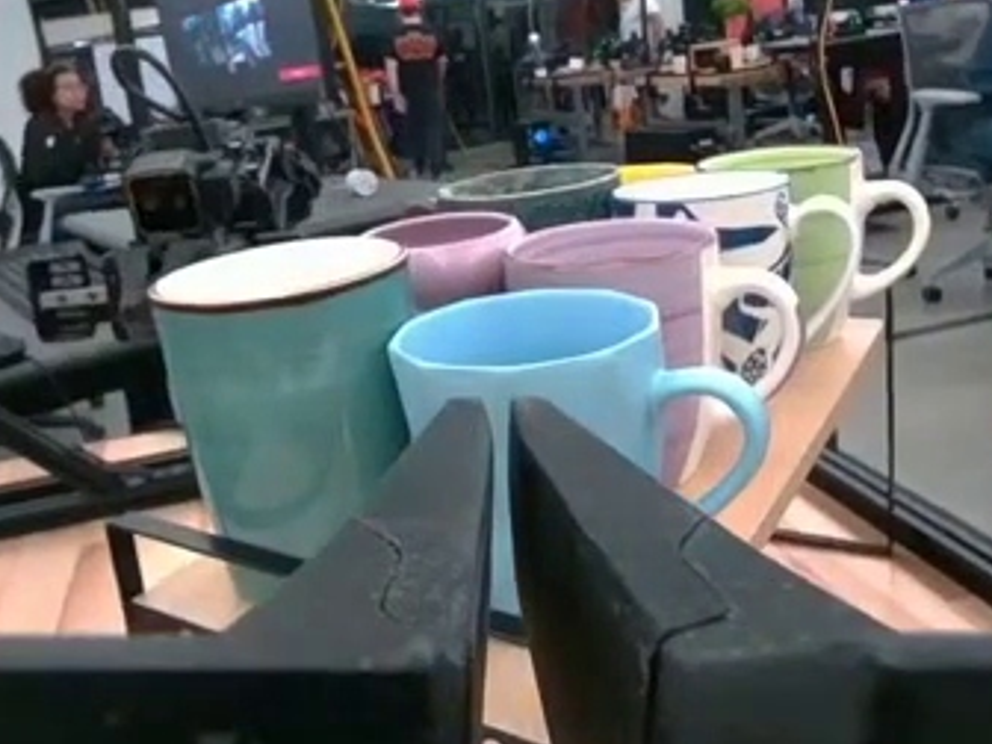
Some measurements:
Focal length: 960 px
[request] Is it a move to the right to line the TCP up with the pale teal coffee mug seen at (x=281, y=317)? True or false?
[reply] false
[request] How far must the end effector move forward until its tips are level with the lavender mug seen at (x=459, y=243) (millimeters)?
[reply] approximately 305 millimeters
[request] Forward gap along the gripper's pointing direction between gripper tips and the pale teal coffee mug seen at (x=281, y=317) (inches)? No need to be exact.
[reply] approximately 7 inches
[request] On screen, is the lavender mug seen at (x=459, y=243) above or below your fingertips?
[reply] above
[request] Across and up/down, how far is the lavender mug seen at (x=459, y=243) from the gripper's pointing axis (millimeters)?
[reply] right by 7 millimeters and down by 82 millimeters
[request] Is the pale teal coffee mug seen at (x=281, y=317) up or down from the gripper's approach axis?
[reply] down
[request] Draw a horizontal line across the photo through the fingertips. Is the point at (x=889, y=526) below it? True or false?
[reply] true
